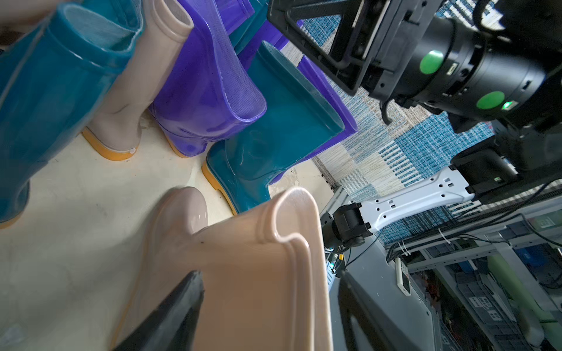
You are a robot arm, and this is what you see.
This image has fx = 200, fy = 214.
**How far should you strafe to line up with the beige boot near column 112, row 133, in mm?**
244 mm left

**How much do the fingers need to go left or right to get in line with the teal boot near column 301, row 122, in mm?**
45 mm right

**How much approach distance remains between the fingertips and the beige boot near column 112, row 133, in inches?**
About 9.1 in

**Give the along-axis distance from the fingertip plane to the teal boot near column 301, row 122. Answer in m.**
About 0.231 m

